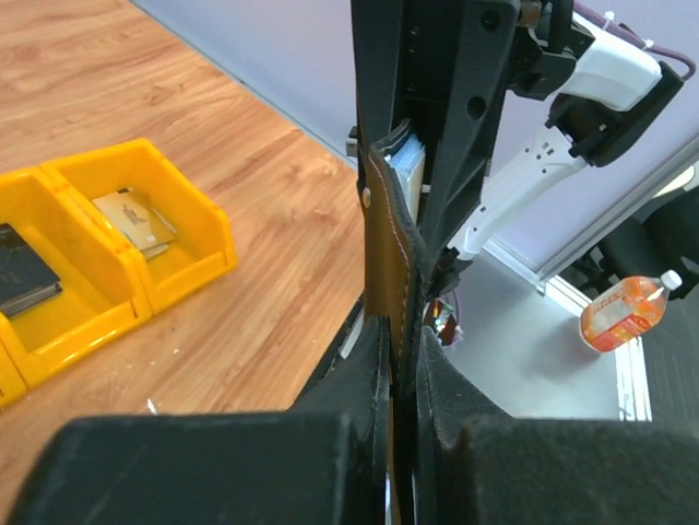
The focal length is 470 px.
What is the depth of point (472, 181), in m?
0.227
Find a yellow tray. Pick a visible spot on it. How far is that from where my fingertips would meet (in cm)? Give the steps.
Where the fingertips would meet: pixel (405, 326), depth ≈ 14.9 cm
Yellow tray: pixel (128, 164), depth ≈ 55.4 cm
Forward = object depth − fingertip depth = 55.4 − 14.9 = 40.5 cm
Right of the fingertips ≈ -33.1 cm
Down from the fingertips ≈ -14.0 cm
Straight-line distance = √(forward² + right² + down²) = √(40.5² + (-33.1)² + (-14.0)²) = 54.1 cm
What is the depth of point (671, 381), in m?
2.784
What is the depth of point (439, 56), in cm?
20.4
